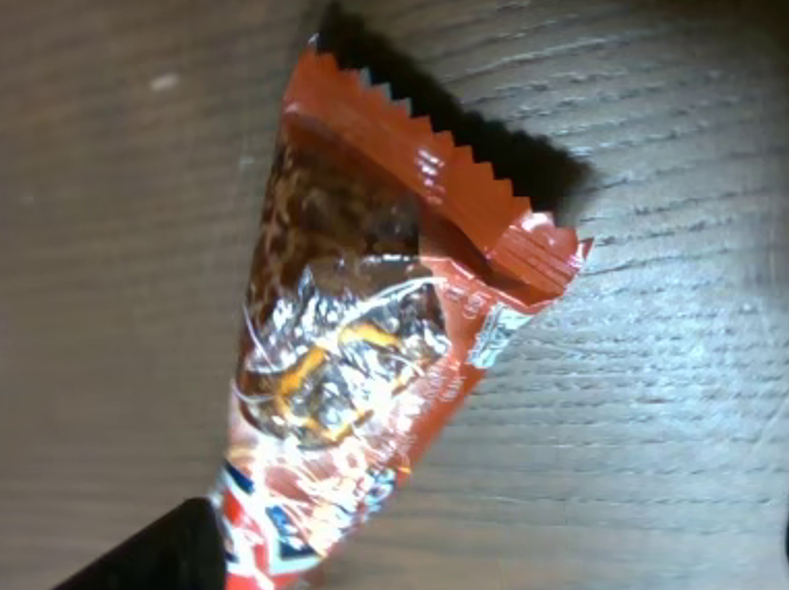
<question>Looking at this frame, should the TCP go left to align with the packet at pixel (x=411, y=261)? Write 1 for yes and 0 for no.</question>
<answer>1</answer>
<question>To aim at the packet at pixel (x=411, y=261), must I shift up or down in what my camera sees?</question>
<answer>up</answer>
